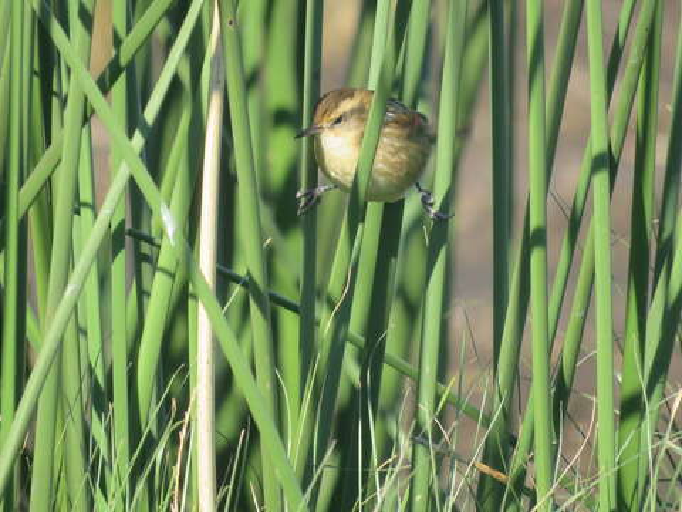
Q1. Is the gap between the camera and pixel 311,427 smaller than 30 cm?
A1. Nope.

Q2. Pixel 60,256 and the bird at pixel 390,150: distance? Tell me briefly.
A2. Estimated: 27.3 cm.

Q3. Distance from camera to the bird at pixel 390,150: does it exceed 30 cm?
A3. Yep.

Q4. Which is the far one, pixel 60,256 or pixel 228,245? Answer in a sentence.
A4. It would be pixel 228,245.

